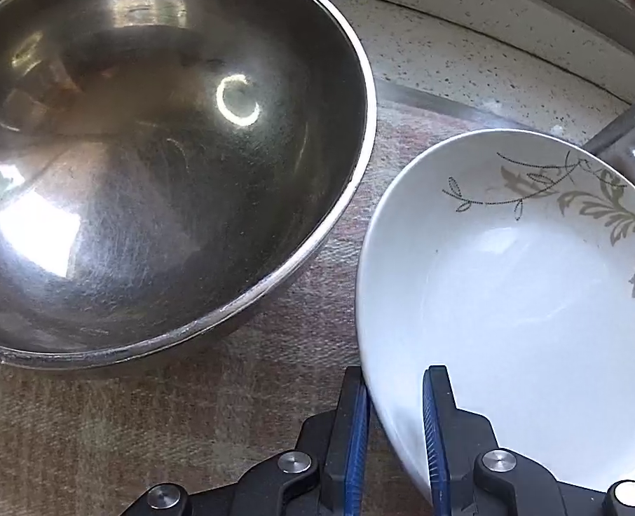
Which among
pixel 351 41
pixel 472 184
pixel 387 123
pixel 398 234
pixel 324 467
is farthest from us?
pixel 387 123

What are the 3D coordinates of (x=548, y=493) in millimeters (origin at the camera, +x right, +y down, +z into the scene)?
(39, 43, 60)

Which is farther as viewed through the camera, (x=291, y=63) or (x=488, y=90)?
(x=488, y=90)

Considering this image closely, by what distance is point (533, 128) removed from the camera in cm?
26.5

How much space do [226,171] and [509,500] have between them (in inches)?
4.38

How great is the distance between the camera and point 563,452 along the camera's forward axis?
140 mm

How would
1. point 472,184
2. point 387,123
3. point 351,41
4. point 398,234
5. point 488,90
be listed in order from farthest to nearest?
point 488,90
point 387,123
point 472,184
point 398,234
point 351,41

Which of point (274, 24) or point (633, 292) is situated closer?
point (274, 24)

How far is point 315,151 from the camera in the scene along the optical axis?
114 mm

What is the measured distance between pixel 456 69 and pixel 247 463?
10.85 inches

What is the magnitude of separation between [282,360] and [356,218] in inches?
2.57

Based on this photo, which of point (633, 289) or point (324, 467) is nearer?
point (324, 467)

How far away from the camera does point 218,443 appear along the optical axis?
0.133 m

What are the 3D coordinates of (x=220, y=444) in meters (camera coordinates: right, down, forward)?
(-0.035, 0.062, 0.133)

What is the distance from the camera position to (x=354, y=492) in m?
0.075

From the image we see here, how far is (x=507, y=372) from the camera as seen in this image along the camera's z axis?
0.500ft

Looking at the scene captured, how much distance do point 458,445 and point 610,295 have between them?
5.70 inches

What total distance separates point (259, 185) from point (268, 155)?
0.033 ft

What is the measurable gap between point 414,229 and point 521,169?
0.065 meters

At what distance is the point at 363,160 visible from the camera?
3.86 inches

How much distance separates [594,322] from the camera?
0.545 ft

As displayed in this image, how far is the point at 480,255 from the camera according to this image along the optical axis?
6.53 inches

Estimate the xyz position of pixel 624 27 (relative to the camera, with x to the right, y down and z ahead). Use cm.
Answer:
(25.0, -20.4, 25.9)
